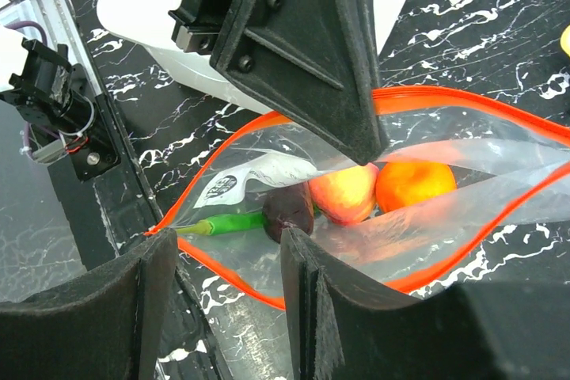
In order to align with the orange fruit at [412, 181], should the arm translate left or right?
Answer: right
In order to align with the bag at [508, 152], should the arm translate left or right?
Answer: right
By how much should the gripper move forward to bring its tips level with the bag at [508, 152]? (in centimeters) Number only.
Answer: 1.9
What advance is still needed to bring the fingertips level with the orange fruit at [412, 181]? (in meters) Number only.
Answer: 0.120
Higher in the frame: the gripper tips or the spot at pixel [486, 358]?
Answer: the gripper tips
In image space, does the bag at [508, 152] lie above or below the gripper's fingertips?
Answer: above
